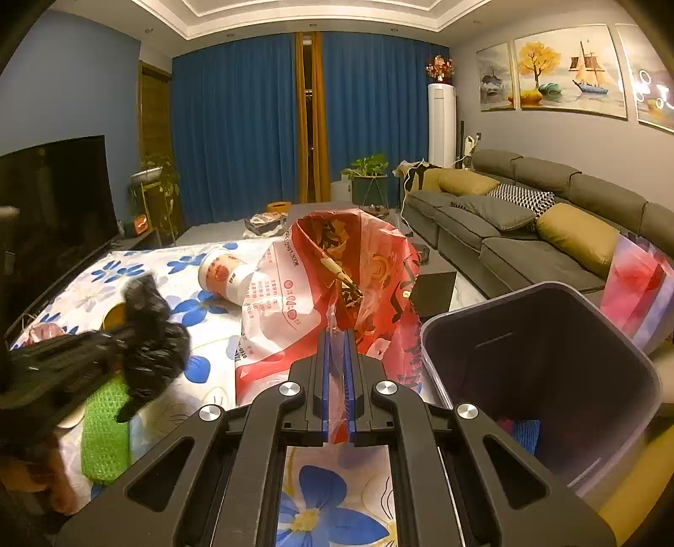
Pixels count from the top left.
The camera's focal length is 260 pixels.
Prompt: Find the dark trash bin and give the pixel.
Response: (544, 366)

Prompt: Does the spot at pixel (186, 108) appear deeper in the image than the spot at pixel (168, 237)?
Response: yep

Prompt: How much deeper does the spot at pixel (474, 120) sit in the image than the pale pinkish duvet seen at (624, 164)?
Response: not in frame

Prompt: Checking: how far is the grey sofa seen at (537, 261) from my camera right now?
Response: 3.3 feet

